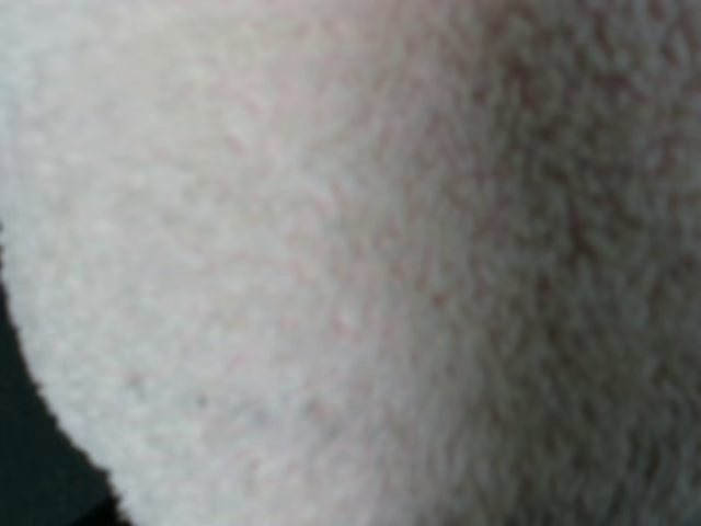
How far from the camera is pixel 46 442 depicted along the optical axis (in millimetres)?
310

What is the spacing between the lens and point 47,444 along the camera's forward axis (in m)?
0.310

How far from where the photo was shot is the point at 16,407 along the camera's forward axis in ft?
1.005

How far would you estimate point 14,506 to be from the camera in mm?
313
